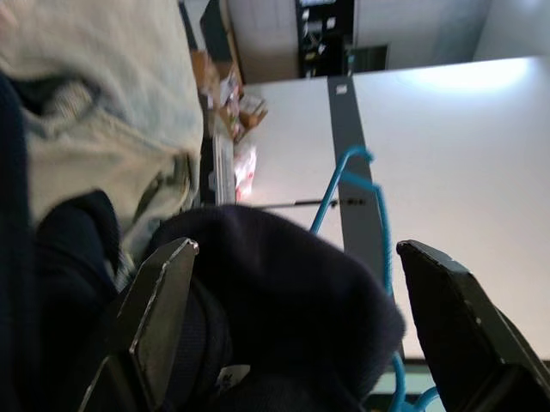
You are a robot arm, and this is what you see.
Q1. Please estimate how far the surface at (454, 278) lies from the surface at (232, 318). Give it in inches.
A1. 3.4in

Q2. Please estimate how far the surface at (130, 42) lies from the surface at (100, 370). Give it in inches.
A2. 5.6in

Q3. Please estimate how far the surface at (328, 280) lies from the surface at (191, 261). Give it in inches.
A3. 1.9in

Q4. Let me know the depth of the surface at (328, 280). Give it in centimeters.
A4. 12.3cm

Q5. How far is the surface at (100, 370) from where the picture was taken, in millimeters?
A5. 62mm

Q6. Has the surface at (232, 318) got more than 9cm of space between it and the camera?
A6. yep

